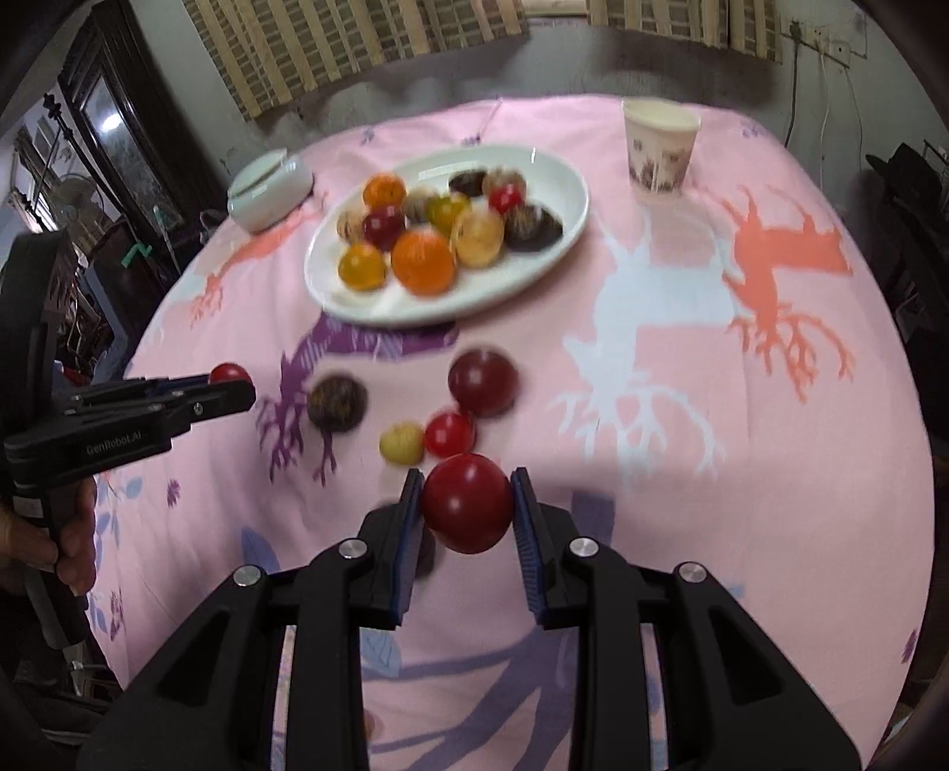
breadth of the red cherry tomato at (466, 502) (millimeters)	31
the paper cup camera depth (millimeters)	204
